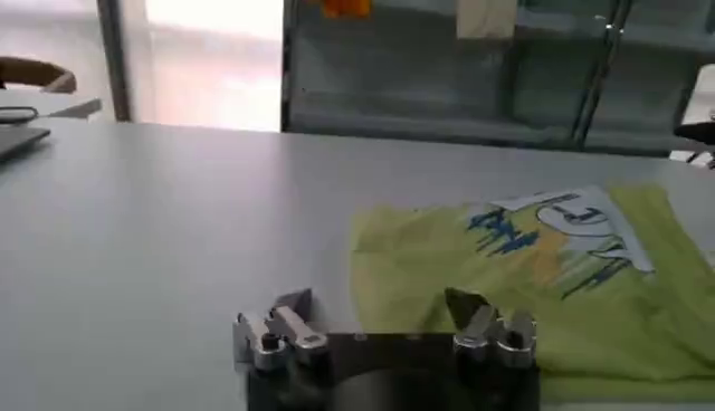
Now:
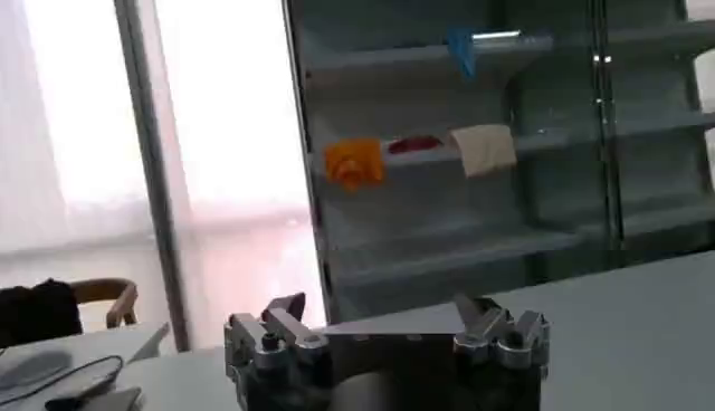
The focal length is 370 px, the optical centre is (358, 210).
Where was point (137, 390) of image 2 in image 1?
[46, 132]
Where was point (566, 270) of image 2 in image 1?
hidden
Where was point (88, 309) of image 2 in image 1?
[18, 92]
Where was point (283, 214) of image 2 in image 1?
[247, 43]
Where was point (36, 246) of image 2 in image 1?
out of view
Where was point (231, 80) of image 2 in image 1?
out of view
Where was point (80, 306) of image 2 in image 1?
[7, 85]
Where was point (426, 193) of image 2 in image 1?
[410, 55]
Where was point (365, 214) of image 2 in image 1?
[341, 61]
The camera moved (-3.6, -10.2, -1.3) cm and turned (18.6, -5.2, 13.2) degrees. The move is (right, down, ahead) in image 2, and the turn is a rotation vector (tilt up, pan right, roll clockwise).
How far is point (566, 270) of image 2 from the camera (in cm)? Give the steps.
In image 1: hidden, so can't triangulate
Depth ≈ 155.2 cm
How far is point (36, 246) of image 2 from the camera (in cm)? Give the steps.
In image 1: out of view, so can't triangulate
Depth ≈ 164.1 cm
